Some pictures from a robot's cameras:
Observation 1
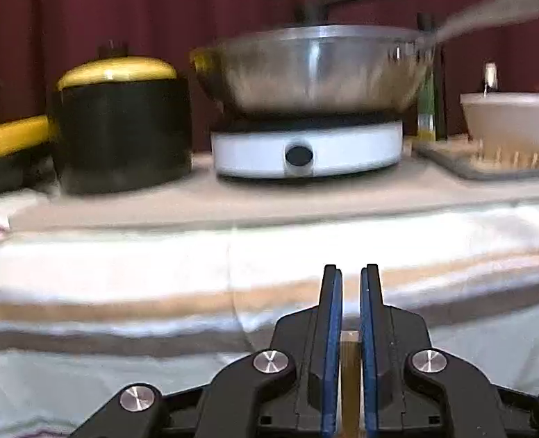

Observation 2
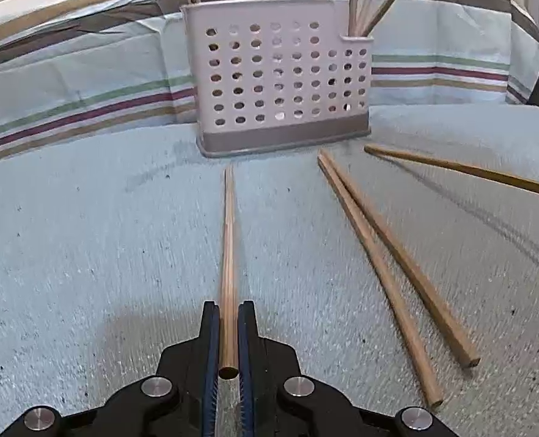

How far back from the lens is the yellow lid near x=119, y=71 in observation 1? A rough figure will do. 50 centimetres.
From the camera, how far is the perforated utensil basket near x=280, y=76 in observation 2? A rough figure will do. 34 centimetres.
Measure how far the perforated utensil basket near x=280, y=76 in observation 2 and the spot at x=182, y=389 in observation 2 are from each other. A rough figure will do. 31 centimetres.
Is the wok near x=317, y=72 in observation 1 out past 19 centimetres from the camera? Yes.
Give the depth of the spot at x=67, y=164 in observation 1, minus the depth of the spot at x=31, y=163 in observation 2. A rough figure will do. 17 centimetres.
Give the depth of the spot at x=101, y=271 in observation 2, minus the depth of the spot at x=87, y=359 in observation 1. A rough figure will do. -18 centimetres.
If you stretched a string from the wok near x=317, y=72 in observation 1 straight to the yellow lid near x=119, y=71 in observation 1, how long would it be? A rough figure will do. 26 centimetres.
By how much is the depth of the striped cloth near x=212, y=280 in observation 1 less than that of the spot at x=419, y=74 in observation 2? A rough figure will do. 19 centimetres.
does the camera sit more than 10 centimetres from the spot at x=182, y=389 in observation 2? No.
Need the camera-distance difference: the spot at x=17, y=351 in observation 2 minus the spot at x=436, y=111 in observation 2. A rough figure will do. -31 centimetres.
